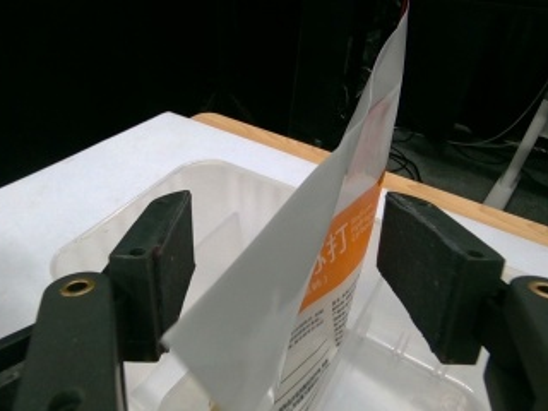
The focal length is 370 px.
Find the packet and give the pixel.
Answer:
(321, 257)

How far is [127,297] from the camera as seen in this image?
0.229ft

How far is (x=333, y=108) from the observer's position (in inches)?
59.89

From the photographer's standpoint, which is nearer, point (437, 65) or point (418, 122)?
point (437, 65)

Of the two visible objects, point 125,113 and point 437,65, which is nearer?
point 125,113

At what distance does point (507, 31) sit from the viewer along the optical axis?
5.150 feet

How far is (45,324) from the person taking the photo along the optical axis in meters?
0.056

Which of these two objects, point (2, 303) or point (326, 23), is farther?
point (326, 23)

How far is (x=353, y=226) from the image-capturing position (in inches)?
6.13

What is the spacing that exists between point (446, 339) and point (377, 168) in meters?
0.085

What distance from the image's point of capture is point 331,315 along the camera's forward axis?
0.170 meters

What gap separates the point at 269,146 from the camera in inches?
18.98

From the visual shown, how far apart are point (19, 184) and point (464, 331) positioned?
44.2cm

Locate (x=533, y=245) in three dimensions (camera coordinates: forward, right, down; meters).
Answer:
(0.333, 0.225, 0.035)

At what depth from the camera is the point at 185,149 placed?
0.447m

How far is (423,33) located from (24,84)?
1.469 metres

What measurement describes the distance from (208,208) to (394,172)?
1.493 metres

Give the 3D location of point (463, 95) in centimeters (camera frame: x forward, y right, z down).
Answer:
(139.2, 69.1, -40.5)
